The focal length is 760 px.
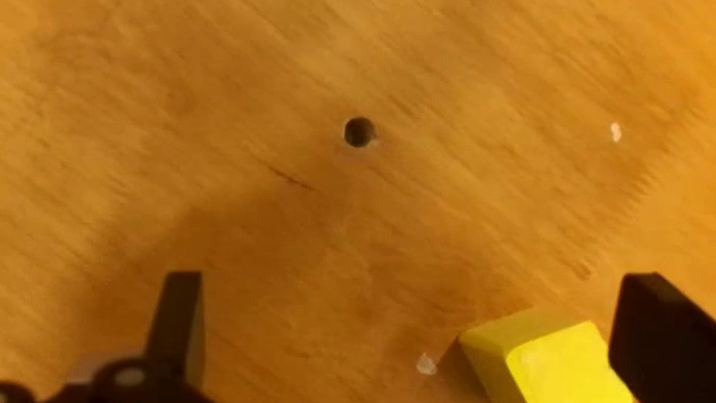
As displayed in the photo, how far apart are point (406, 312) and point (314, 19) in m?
0.100

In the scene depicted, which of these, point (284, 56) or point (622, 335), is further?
point (284, 56)

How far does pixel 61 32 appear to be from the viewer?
0.757 ft

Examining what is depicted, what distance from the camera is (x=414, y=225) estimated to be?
25.3cm

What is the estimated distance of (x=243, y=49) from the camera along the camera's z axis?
244 mm

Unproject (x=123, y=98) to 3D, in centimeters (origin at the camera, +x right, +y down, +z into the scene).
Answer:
(-7.3, -3.2, 23.4)

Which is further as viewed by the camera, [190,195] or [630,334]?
[190,195]

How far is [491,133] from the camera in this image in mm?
262

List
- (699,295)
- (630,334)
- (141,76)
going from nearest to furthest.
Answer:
(630,334) → (141,76) → (699,295)

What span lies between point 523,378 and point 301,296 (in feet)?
0.234

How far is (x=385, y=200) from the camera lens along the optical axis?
25.1cm

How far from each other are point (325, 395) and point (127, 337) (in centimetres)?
6.5

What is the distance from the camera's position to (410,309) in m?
0.250

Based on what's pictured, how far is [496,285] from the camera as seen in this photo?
25.8cm

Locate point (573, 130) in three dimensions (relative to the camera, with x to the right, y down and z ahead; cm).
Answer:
(7.2, -2.4, 26.9)

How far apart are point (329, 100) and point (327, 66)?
0.011 m

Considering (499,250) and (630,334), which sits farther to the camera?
(499,250)

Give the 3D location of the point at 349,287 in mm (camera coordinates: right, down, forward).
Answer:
(-3, 28, 245)

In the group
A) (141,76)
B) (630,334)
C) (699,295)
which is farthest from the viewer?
(699,295)

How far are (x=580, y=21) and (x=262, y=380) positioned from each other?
0.161m

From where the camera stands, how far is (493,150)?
26.2 centimetres

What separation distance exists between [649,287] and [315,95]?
0.128m

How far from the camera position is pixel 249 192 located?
0.787 ft
